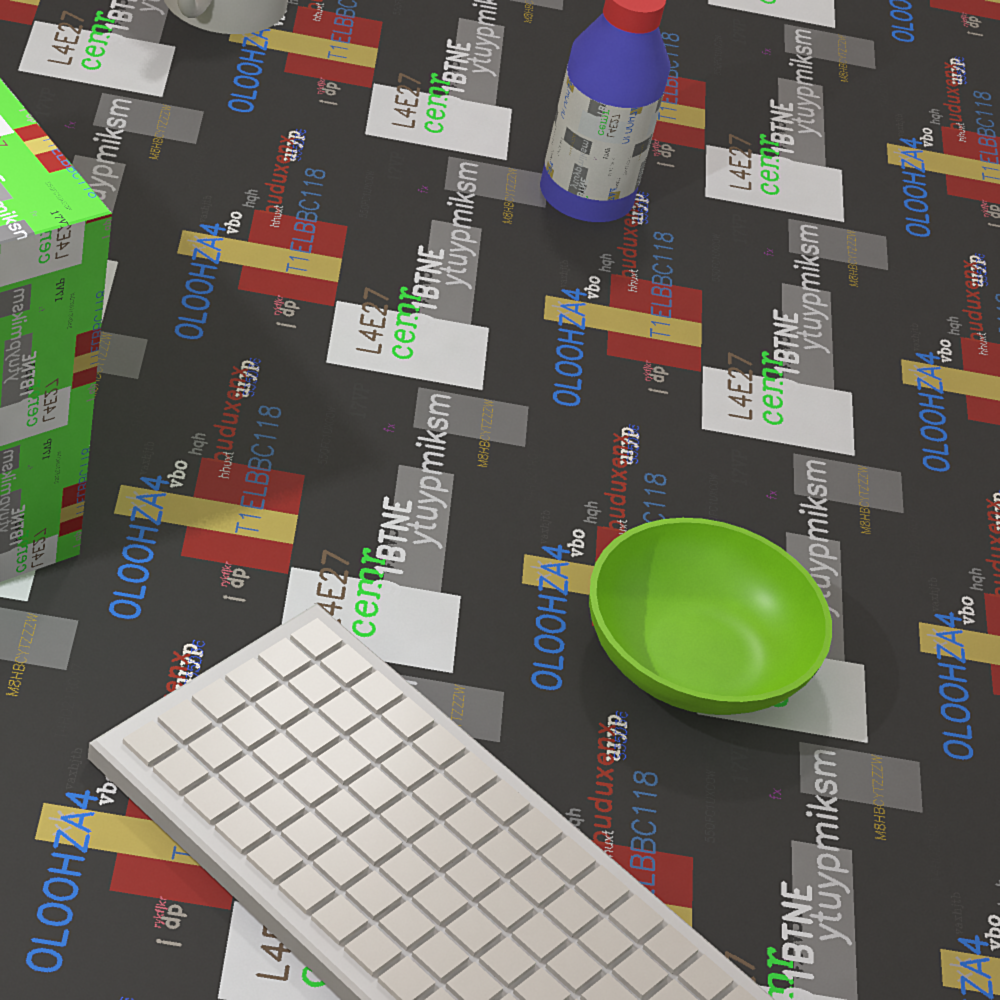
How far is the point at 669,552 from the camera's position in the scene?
1230 millimetres

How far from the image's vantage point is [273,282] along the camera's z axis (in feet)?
4.41

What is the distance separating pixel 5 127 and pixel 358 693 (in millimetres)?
279

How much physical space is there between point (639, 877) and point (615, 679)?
0.360 feet

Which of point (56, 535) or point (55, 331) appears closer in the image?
point (55, 331)

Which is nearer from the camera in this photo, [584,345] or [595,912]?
[595,912]

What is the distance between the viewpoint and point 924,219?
1479 mm

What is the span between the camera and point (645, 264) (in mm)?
1407

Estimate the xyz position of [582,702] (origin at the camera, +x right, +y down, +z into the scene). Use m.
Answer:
(0.037, 0.090, 1.179)

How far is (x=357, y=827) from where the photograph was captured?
109.0 centimetres

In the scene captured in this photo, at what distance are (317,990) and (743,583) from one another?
0.995 feet

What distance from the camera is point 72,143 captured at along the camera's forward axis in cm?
139.4

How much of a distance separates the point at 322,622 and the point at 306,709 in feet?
0.17

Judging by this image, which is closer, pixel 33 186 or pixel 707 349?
pixel 33 186

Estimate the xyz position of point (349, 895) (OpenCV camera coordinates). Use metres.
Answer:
(-0.060, 0.158, 1.063)

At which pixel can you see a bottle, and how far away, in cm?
[607,112], 137.5 cm

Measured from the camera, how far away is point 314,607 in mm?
1172

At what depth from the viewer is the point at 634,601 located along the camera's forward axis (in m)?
1.22
